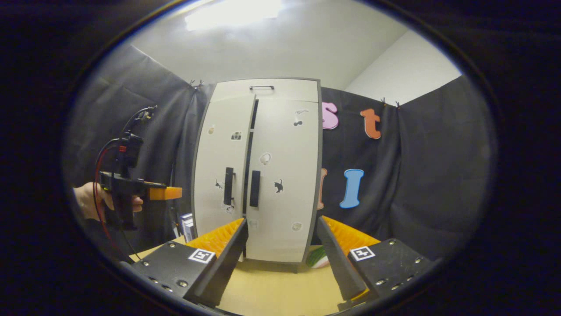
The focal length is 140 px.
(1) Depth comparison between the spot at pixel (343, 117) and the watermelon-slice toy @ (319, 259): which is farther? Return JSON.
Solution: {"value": "spot at pixel (343, 117)"}
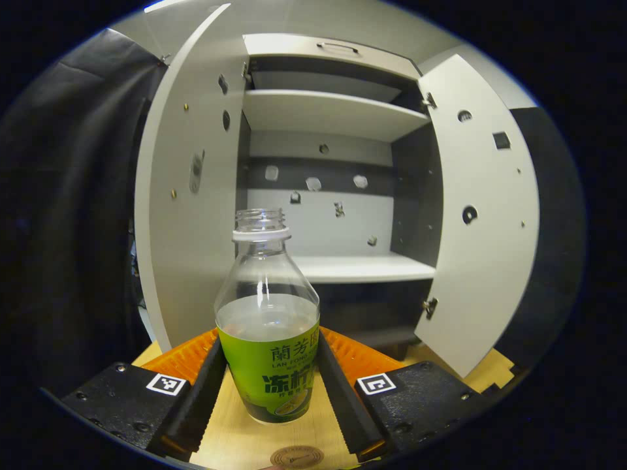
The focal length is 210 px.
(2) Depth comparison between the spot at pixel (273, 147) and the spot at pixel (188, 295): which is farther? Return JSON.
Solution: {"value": "spot at pixel (273, 147)"}
